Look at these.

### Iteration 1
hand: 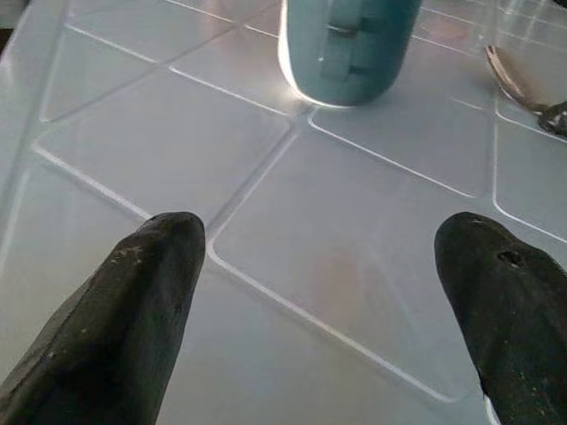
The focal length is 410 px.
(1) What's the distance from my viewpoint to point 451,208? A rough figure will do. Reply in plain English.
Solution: 7in from the camera.
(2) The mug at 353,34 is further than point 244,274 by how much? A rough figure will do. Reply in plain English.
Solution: by 2in

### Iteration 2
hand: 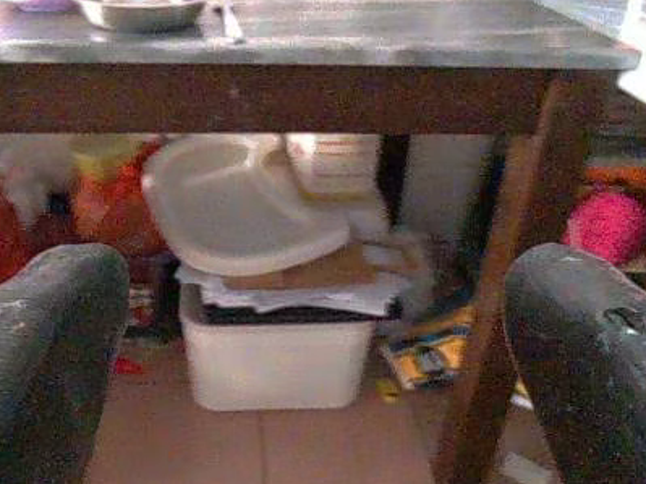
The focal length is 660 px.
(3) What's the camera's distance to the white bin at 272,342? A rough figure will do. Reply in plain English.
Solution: 42in.
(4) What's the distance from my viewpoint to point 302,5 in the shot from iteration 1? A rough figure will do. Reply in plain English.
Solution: Looks like 8in.
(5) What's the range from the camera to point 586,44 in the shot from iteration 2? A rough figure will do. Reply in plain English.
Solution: The camera is 26in from point 586,44 in the shot from iteration 2.

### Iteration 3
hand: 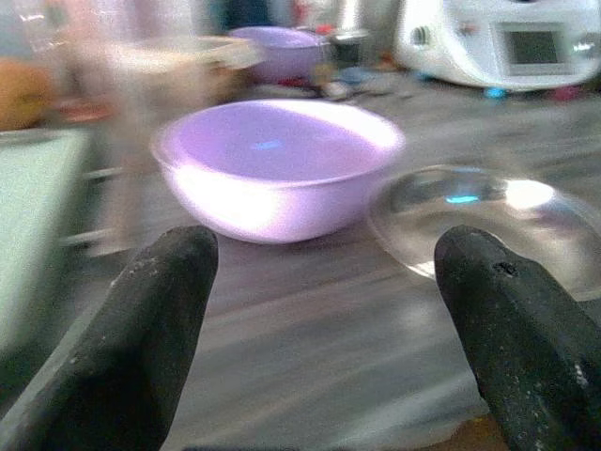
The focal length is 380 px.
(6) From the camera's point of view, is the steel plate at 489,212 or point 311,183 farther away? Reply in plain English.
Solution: My answer is the steel plate at 489,212.
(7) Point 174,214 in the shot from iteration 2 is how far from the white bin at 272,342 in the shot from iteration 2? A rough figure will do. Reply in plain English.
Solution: That's roughly 11in.
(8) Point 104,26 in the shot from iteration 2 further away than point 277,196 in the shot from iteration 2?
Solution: No.
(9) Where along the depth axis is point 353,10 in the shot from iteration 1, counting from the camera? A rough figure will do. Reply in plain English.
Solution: 7in or so.
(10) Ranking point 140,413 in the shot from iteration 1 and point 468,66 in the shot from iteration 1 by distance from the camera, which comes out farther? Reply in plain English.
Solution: Point 468,66 in the shot from iteration 1 is deeper.
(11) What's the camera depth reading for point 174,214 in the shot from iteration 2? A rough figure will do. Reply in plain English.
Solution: Approximately 45in.
